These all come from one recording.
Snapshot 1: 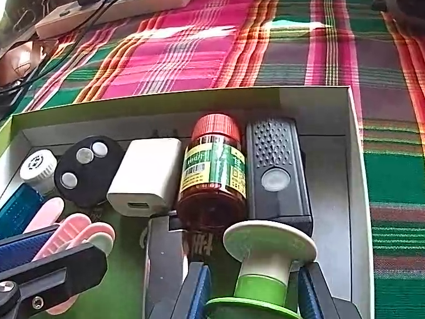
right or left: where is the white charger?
Left
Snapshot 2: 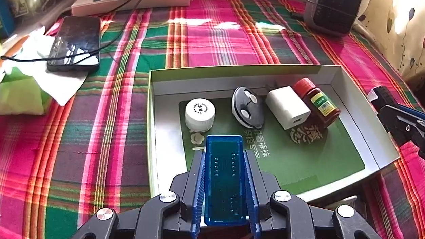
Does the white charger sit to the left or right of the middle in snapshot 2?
Right
